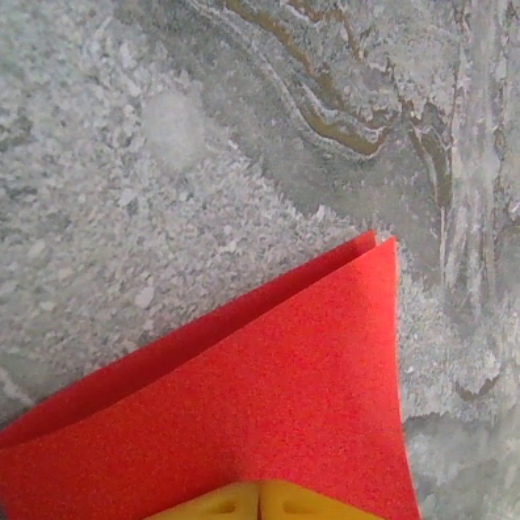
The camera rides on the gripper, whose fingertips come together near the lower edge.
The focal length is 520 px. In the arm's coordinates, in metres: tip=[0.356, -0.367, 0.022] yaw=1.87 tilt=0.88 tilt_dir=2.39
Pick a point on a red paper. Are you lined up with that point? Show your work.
Red paper: at (272, 388)
Going straight down, the gripper lands at: (234, 501)
Offset right in the image ~ 0.008 m
Offset up in the image ~ 0.020 m
Image right, in the arm's axes = (cos(yaw), sin(yaw)) = (cos(1.87), sin(1.87)) = (-0.295, 0.956)
Image up, in the arm's axes = (-sin(yaw), cos(yaw)) = (-0.956, -0.295)
Move = offset right * image right + offset up * image up = 0.008 * (-0.295, 0.956) + 0.020 * (-0.956, -0.295) = (-0.021, 0.002) m
Goal = tip + move = (0.356, -0.367) + (-0.021, 0.002) = (0.335, -0.365) m
Length of the move = sqrt((-0.021)**2 + 0.002**2) = 0.021 m
Lined up (within 0.02 m)? 0.021 >= 0.02, so no
